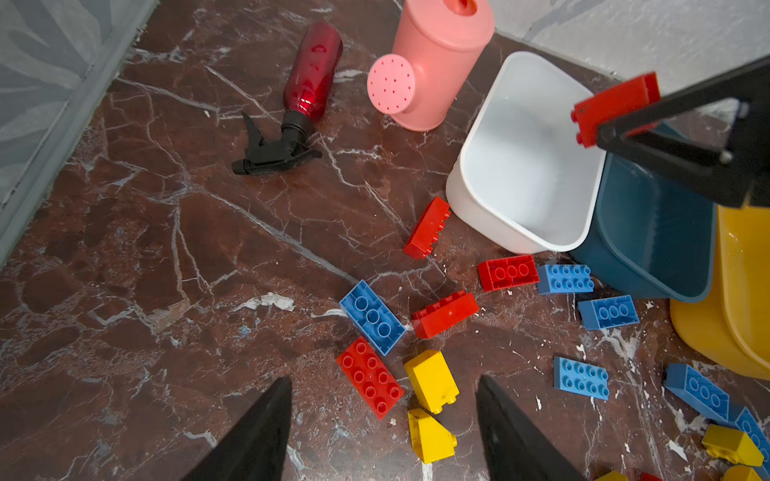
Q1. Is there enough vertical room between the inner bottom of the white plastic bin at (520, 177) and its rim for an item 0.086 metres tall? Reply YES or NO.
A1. NO

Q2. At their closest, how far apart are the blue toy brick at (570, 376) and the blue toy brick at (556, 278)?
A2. 0.067 metres

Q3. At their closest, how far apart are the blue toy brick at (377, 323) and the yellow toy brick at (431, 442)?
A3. 0.054 metres

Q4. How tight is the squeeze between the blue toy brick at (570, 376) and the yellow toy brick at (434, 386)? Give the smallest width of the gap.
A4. 0.133 metres

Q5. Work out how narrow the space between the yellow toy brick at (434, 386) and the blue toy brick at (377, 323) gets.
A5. 0.020 metres

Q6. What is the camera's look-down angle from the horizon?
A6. 68 degrees

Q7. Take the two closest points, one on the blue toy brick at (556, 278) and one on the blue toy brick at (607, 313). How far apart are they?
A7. 0.010 metres

